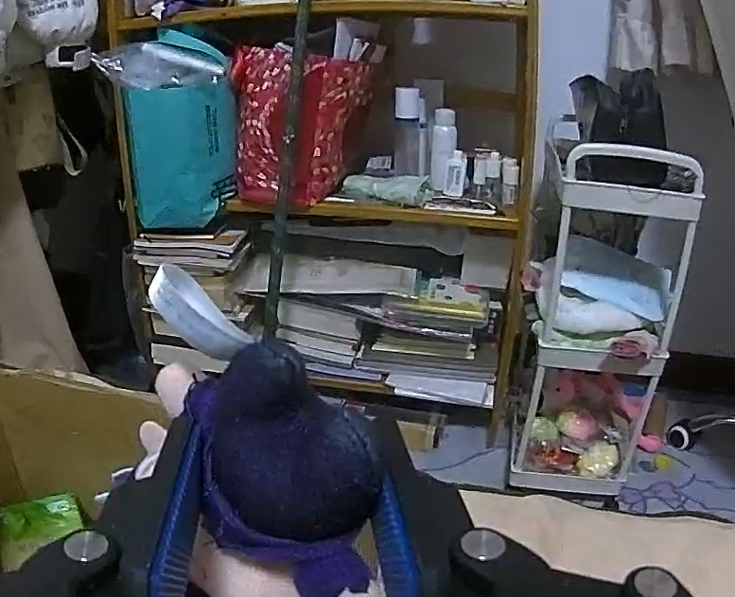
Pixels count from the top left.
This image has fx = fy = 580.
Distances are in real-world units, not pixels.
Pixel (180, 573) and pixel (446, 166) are 93 cm apart.
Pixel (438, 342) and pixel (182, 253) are 47 cm apart.
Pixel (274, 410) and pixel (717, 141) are 117 cm apart.
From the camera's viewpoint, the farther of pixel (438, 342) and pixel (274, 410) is pixel (438, 342).
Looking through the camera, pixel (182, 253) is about 97 cm away.
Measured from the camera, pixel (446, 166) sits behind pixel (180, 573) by 87 cm.
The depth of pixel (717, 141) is 98 cm.
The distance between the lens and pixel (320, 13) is 80 cm.
